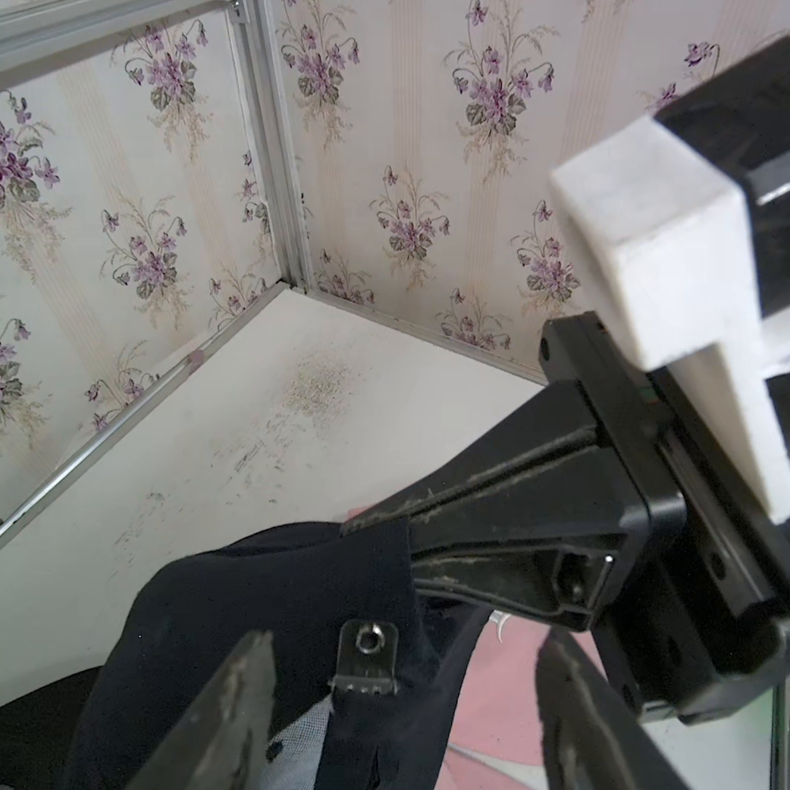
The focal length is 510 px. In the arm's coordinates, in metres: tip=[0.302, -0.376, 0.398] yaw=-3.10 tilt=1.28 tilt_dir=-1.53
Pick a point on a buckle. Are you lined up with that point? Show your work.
Buckle: at (367, 657)
Spot straight below the gripper: below the image
Error right in the image ≈ -0.011 m
Error up in the image ≈ 0.010 m
Image right, in the arm's axes = (cos(yaw), sin(yaw)) = (cos(-3.10), sin(-3.10)) = (-0.999, -0.042)
Image up, in the arm's axes = (-sin(yaw), cos(yaw)) = (0.042, -0.999)
Move = error right · image right + error up · image up = -0.011 · (-0.999, -0.042) + 0.010 · (0.042, -0.999) = (0.011, -0.010) m
Goal = tip + move = (0.302, -0.376) + (0.011, -0.010) = (0.313, -0.386) m
Distance to move = √(0.011² + (-0.010)²) = 0.015 m
Lined up (within 0.02 m)? 0.015 < 0.02, so yes
